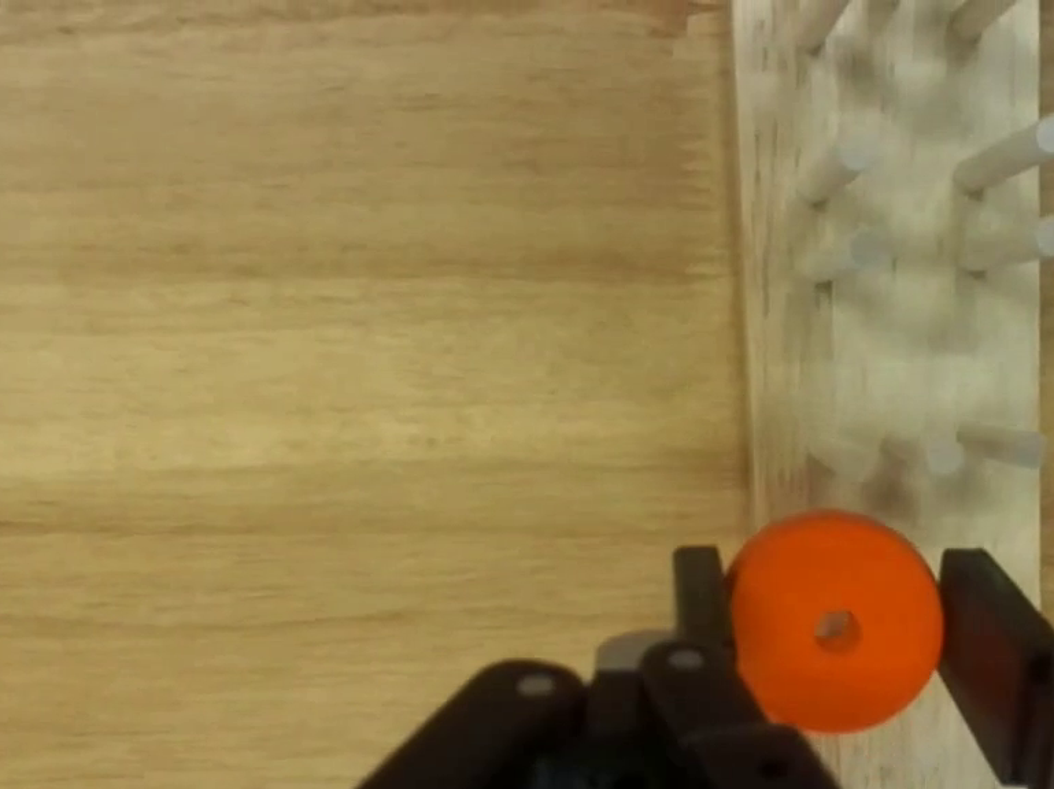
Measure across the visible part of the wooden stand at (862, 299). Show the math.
Physical size ≈ 5.5 cm
Endpoints: (744, 299), (1038, 299)
Size in pixels = 1038 - 744 = 294 px
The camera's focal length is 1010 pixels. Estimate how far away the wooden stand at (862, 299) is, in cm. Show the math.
Distance = focal length * physical size / size in pixels = 1010 * 5.5 / 294 = 18.9 cm
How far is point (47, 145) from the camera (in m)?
0.187
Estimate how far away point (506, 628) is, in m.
0.203
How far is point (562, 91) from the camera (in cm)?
18.7
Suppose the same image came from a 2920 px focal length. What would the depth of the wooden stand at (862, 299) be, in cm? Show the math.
Distance = focal length * physical size / size in pixels = 2920 * 5.5 / 294 = 54.6 cm
